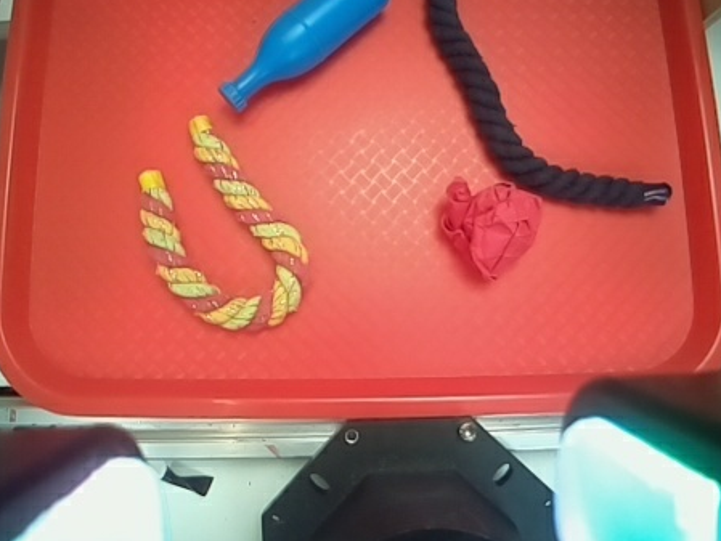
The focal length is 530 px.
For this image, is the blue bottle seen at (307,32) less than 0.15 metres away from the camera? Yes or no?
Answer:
no
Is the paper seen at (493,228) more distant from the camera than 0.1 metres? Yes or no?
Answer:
yes
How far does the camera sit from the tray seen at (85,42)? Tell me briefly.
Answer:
0.307 metres from the camera.
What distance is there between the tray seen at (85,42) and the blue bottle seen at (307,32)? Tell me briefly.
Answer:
Best guess: 0.139 metres.
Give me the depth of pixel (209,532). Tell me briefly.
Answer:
0.293 metres from the camera.
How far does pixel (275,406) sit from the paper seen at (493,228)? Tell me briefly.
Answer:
Around 0.146 metres, point to point.
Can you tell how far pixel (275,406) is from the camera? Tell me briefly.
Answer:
The camera is 0.281 metres from pixel (275,406).
